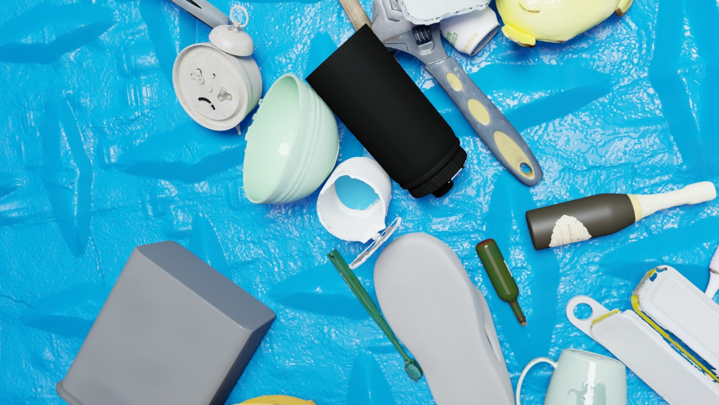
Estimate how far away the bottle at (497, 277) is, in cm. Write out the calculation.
Edge pixels: (483, 241), (524, 325)
Actual size parallel to the image plane ≈ 10.8 cm
Size in pixels = √((524 − 483)² + (325 − 241)²) = 93 px
Focal length ≈ 520 px
Depth = focal length × actual size ÷ size in pixels = 520 × 10.8 ÷ 93 = 60.4 cm
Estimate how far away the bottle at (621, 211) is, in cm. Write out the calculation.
Edge pixels: (529, 232), (715, 189)
Actual size parallel to the image plane ≈ 20.4 cm
Size in pixels = √((715 − 529)² + (232 − 189)²) = 191 px
Depth = focal length × actual size ÷ size in pixels = 520 × 20.4 ÷ 191 = 55.5 cm
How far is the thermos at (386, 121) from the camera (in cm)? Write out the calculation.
Edge pixels: (335, 51), (451, 186)
Actual size parallel to the image plane ≈ 19.5 cm
Size in pixels = √((451 − 335)² + (186 − 51)²) = 178 px
Depth = focal length × actual size ÷ size in pixels = 520 × 19.5 ÷ 178 = 57.0 cm
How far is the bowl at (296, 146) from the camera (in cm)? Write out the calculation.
Edge pixels: (290, 73), (290, 202)
Actual size parallel to the image plane ≈ 14.9 cm
Size in pixels = 202 − 73 = 129 px
Depth = focal length × actual size ÷ size in pixels = 520 × 14.9 ÷ 129 = 60.1 cm
